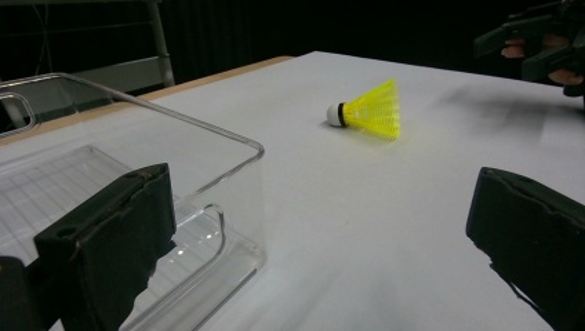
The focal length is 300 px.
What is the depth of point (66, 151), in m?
0.30
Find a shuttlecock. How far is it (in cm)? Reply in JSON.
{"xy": [370, 109], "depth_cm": 32.6}
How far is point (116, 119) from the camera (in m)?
0.24
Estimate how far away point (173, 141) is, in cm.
20.3
